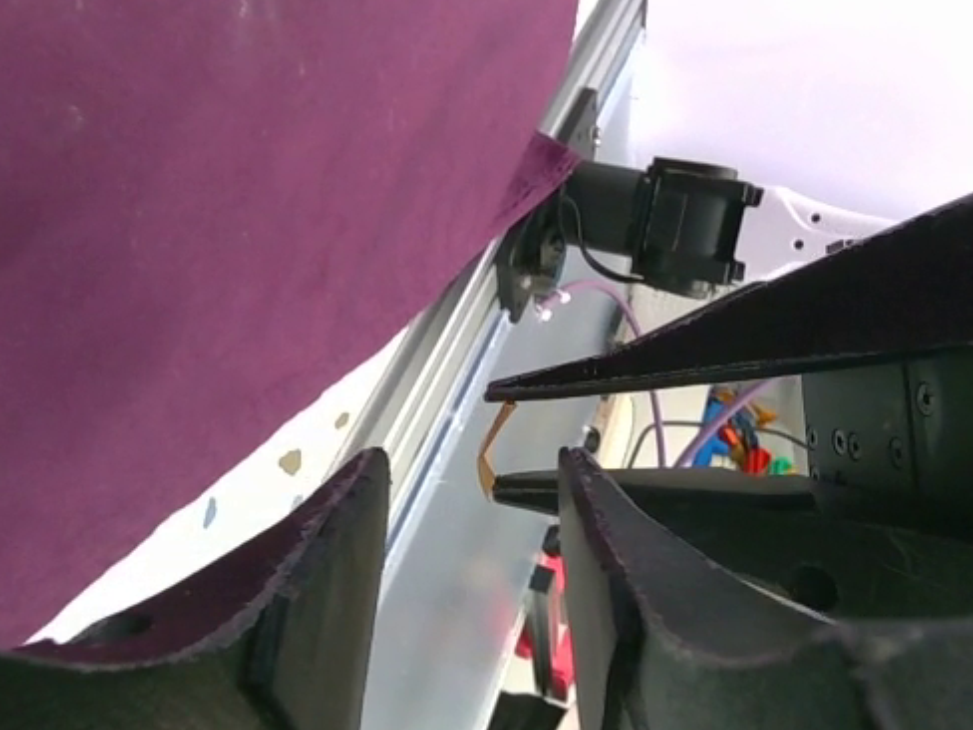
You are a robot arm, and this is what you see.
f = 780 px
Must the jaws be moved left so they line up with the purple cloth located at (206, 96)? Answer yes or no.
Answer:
Yes.
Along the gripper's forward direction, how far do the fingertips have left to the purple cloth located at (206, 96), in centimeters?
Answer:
That'd be 10.2 cm.
